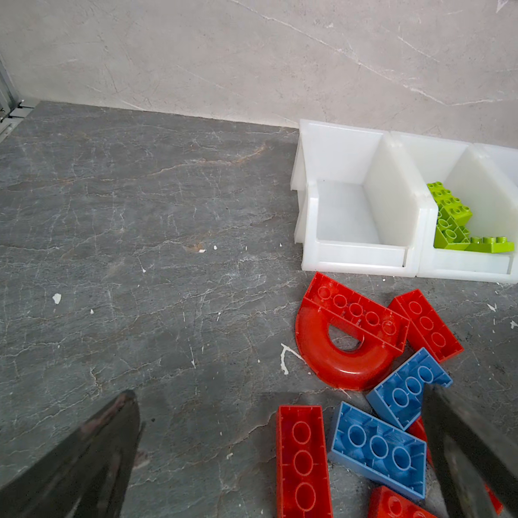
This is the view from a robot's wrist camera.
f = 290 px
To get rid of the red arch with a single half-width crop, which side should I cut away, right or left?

right

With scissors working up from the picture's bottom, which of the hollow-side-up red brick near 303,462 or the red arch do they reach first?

the hollow-side-up red brick

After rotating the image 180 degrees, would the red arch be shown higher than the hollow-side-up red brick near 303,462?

no

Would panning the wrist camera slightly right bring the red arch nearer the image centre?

yes

